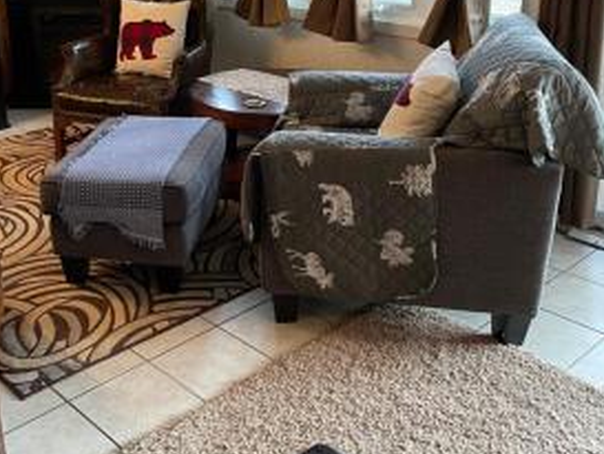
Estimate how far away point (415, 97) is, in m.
2.486
